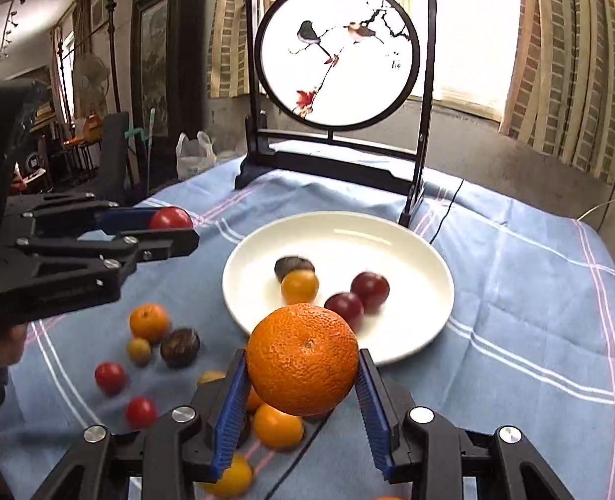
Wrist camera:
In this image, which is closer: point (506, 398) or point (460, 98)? Point (506, 398) is closest.
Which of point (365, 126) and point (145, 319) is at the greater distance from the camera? Point (365, 126), by depth.
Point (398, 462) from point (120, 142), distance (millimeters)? Looks like 2157 mm.
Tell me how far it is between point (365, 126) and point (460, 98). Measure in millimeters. approx 726 mm
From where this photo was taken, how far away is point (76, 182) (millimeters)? Roughly 2702 mm.
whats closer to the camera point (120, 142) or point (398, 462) Pretty sure it's point (398, 462).
